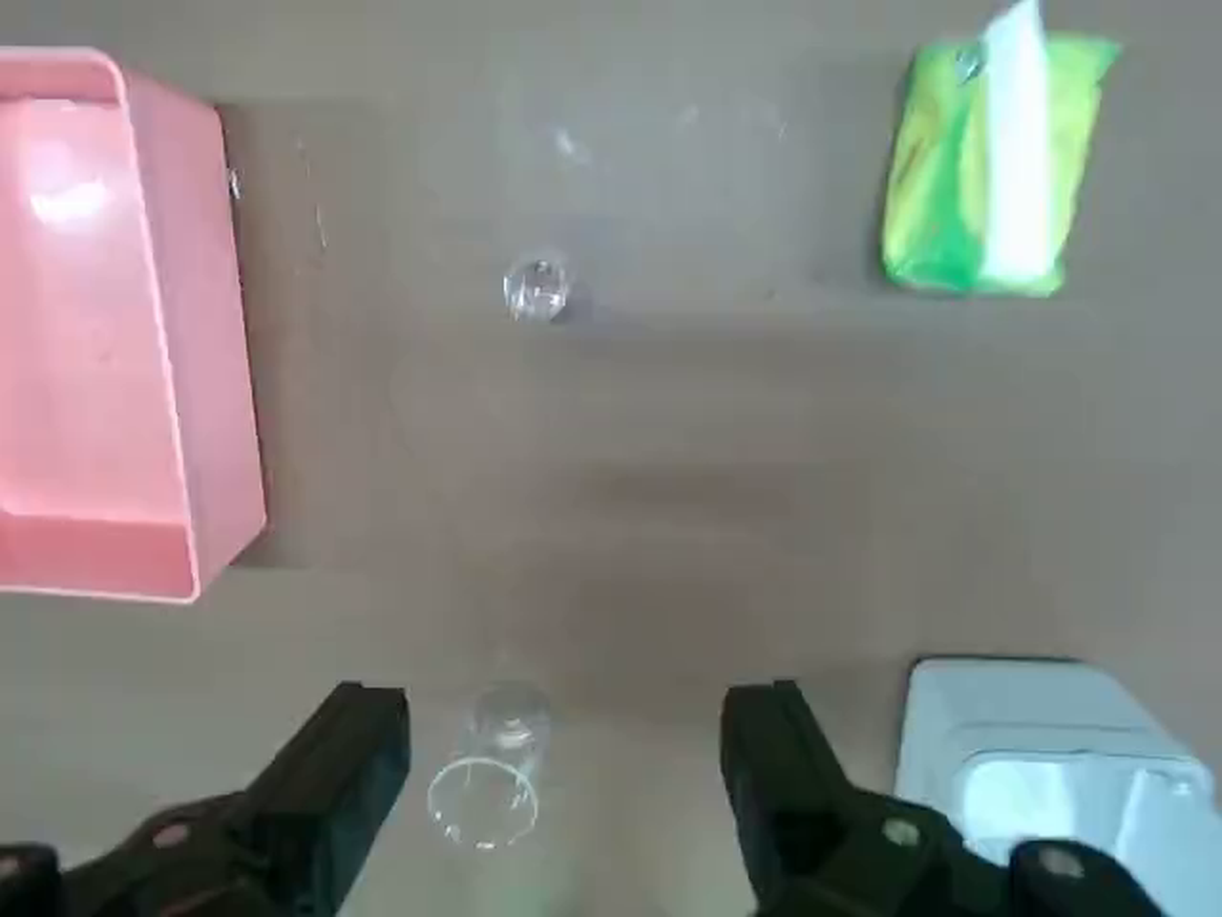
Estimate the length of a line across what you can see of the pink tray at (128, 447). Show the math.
Physical size ≈ 31.5 cm
Edges: (132, 75), (132, 597)
Apparent size = 597 - 75 = 522 px
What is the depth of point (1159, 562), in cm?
51.9
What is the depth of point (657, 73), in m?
0.45
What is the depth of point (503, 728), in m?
0.60
